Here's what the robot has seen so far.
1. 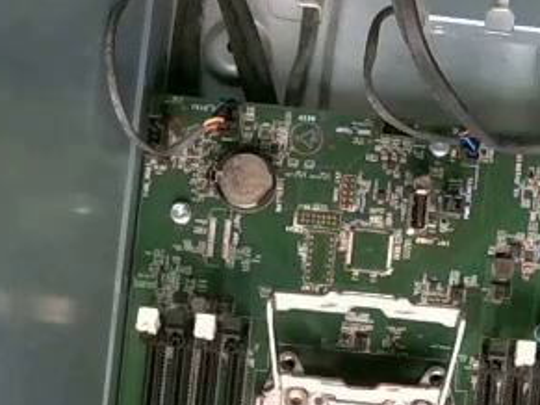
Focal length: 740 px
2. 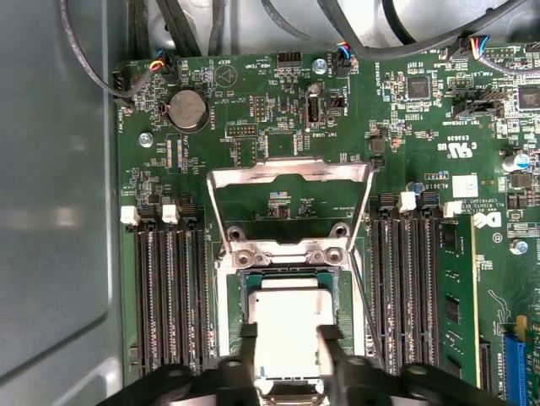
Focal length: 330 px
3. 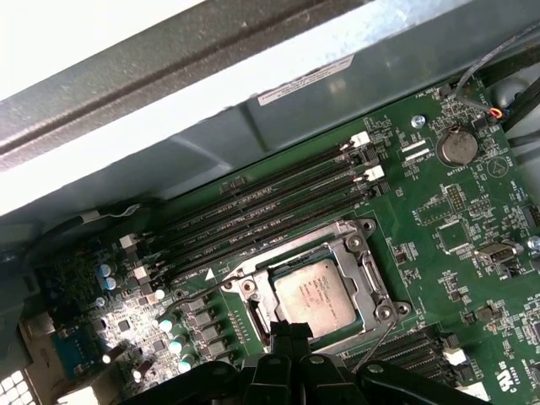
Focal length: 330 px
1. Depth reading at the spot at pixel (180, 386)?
Roughly 0.094 m.
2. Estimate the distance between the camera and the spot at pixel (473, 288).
Roughly 0.201 m.
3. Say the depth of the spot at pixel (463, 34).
Roughly 0.126 m.
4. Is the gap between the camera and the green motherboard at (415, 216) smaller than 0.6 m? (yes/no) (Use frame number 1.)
Yes.
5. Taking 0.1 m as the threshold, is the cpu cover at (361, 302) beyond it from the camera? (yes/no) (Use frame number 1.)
Yes.
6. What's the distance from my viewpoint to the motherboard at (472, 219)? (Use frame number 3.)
Roughly 0.200 m.
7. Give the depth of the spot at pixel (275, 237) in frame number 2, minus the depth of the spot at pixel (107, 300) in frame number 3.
-0.039 m.
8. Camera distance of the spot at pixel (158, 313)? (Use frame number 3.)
Roughly 0.214 m.
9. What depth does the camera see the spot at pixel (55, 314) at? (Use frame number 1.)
Roughly 0.232 m.
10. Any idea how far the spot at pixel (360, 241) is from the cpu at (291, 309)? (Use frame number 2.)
Roughly 0.050 m.
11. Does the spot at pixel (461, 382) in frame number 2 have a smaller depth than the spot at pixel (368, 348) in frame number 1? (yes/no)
Yes.
